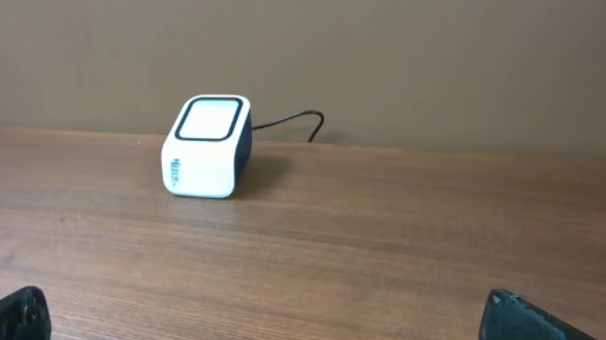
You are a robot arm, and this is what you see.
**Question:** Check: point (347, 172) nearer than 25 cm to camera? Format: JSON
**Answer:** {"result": false}

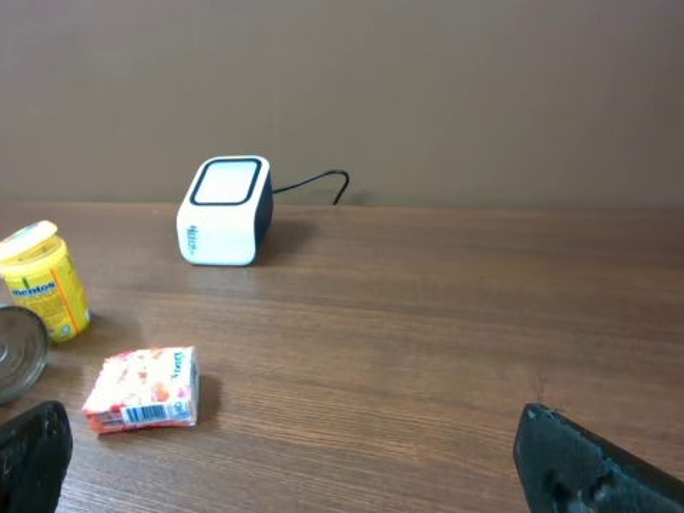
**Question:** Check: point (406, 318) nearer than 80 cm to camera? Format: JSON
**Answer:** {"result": true}

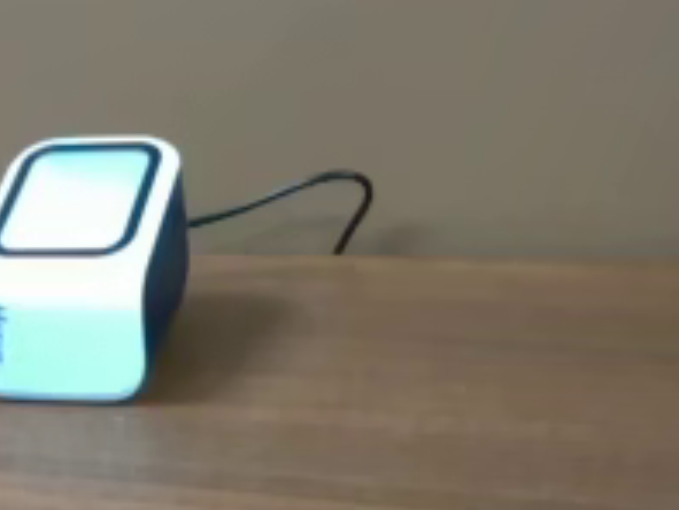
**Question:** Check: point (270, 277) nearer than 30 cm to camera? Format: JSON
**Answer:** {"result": false}

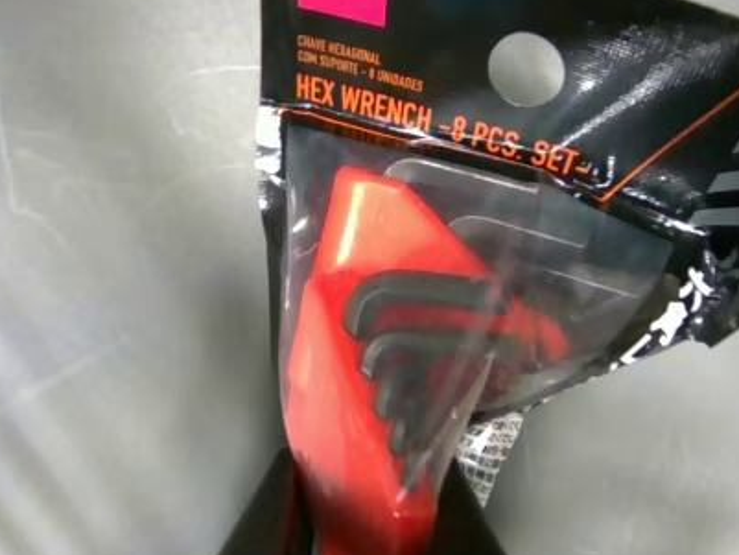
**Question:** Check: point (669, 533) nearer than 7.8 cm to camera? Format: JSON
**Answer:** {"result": false}

